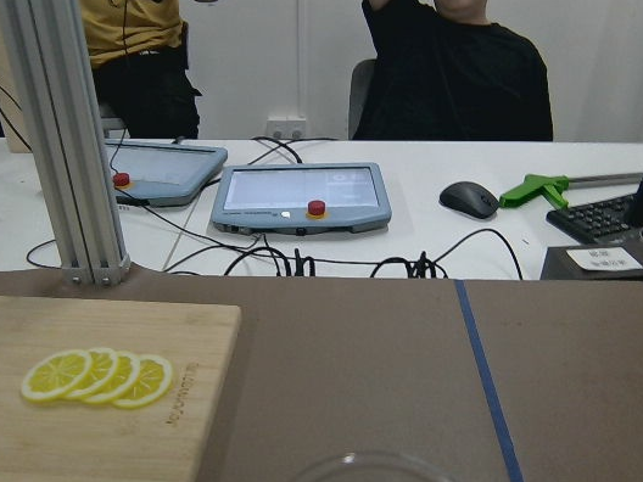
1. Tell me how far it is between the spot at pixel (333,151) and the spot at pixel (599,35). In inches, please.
65.8 in.
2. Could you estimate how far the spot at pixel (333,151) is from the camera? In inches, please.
47.7 in.
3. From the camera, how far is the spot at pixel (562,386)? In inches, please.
19.5 in.
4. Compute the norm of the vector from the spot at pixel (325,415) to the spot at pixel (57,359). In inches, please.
9.3 in.
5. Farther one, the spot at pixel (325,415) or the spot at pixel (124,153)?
The spot at pixel (124,153).
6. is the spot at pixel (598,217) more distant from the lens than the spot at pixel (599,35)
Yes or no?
No.
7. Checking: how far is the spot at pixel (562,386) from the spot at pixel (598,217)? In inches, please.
20.6 in.
